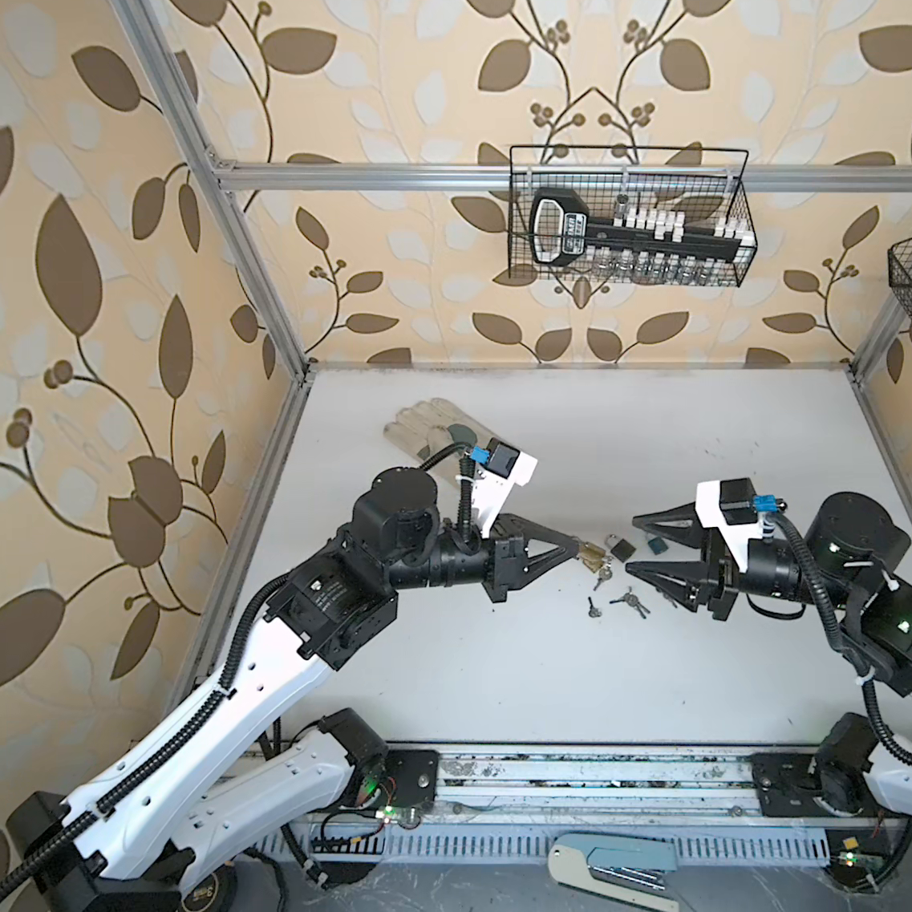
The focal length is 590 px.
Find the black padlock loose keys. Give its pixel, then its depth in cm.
(631, 598), 90.7 cm
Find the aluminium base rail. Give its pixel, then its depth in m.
(478, 785), 0.763 m
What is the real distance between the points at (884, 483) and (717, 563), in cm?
68.3
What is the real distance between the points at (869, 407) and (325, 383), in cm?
112.9
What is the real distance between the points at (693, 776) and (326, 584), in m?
0.560
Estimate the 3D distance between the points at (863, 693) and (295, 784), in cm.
53.3
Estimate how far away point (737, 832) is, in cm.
72.2
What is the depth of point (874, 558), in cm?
46.9
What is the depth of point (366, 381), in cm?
123.8
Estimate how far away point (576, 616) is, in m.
0.892
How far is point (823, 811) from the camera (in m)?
0.728
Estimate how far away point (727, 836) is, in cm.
71.8
